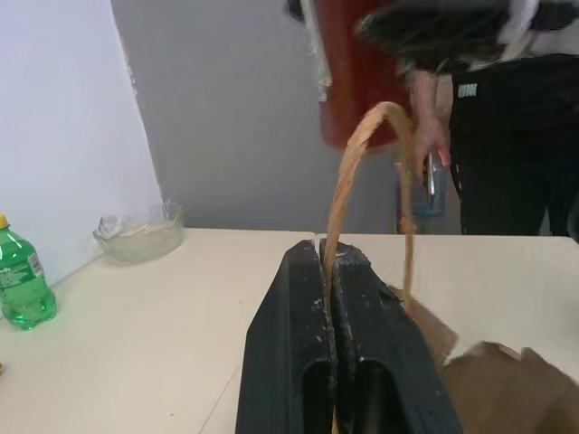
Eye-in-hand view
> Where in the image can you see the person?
(507,136)
